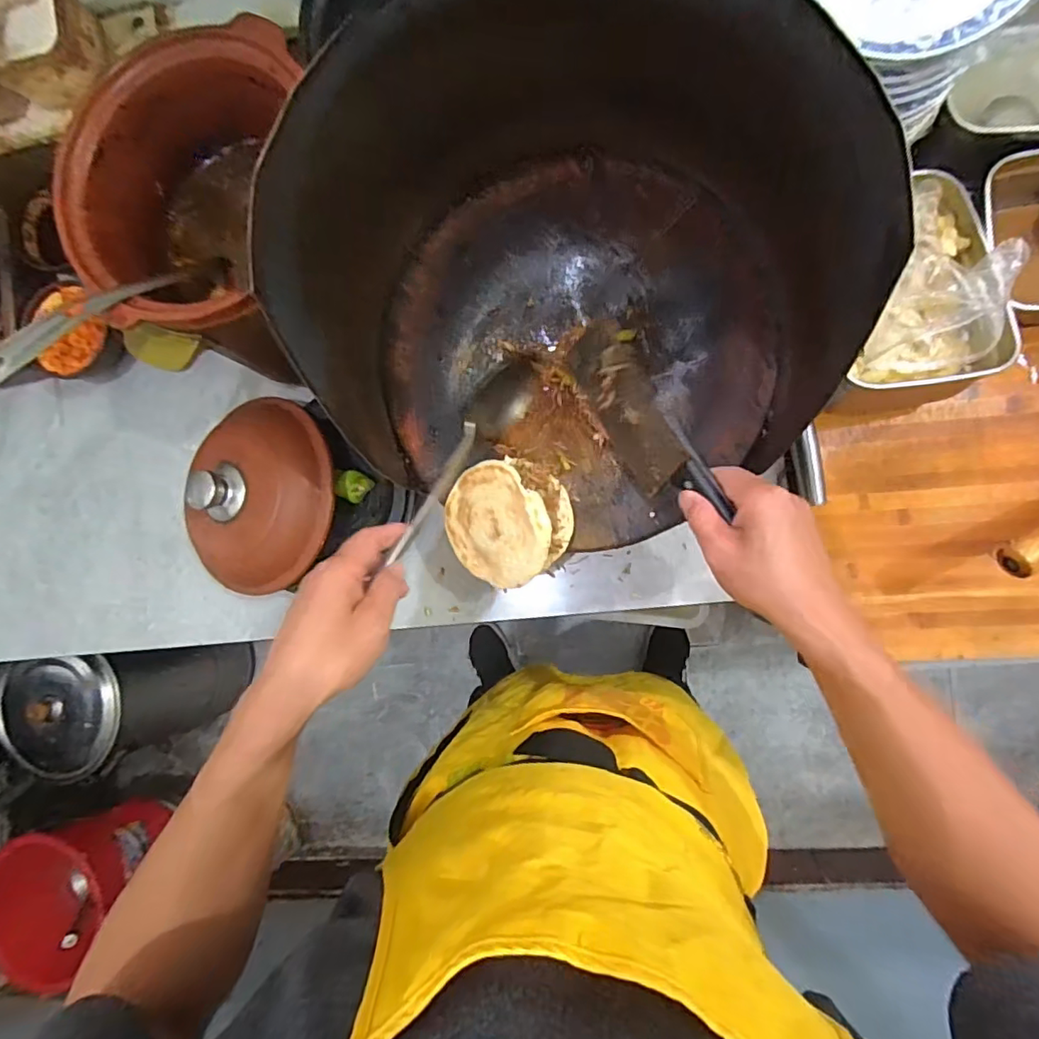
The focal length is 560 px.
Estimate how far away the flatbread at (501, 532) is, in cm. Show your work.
Edges: (508, 457), (508, 591)
Real size ≈ 11.8 cm
Apparent size = 591 - 457 = 134 px
Distance = focal length · real size / apparent size = 560 · 11.8 / 134 = 49.3 cm
